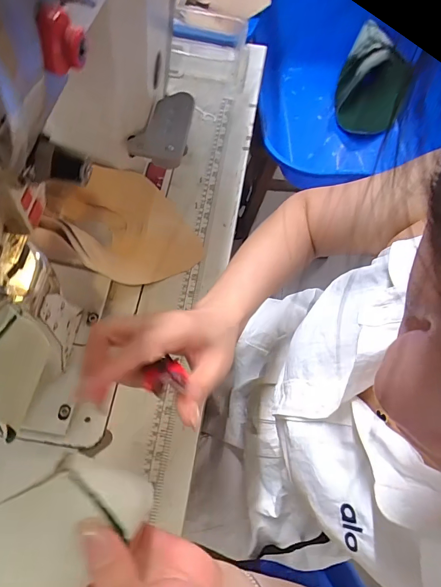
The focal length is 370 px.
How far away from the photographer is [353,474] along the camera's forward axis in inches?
10.97

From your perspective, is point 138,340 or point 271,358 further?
point 271,358

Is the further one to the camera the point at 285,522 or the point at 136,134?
the point at 285,522

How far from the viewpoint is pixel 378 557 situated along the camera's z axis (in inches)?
9.61

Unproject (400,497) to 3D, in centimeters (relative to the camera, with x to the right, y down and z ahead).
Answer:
(10.5, 11.9, 21.6)

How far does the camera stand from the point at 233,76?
673 mm

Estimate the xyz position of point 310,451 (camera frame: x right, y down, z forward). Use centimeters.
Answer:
(7.6, 13.3, 31.0)

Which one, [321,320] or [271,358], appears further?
[271,358]

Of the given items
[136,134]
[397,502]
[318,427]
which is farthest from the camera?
[136,134]

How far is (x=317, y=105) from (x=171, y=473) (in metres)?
1.007

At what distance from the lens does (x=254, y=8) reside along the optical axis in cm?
93.5

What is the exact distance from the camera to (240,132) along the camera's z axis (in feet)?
1.970

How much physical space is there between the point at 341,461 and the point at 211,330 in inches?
5.74

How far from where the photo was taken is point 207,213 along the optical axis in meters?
0.552

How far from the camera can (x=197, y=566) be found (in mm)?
240

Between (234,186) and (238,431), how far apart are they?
0.385 metres

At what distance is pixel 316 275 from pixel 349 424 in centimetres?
41.3

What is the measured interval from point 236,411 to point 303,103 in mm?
872

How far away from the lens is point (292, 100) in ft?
3.340

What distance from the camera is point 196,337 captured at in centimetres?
26.5

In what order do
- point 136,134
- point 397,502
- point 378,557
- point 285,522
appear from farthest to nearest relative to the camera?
point 285,522, point 136,134, point 378,557, point 397,502

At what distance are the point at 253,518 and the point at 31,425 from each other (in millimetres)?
328

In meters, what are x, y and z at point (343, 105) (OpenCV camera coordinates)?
(0.328, -0.503, 0.986)
